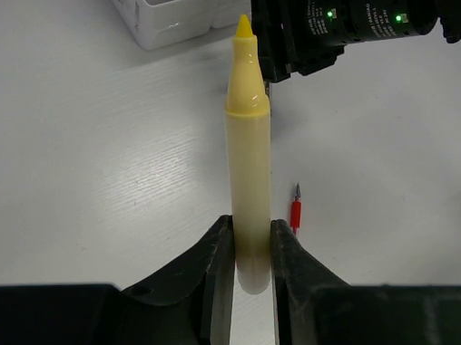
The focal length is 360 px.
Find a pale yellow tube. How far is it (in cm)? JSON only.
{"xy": [248, 112], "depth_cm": 10.5}
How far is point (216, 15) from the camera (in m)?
0.42
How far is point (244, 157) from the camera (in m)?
0.11
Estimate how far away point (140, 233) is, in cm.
33.8
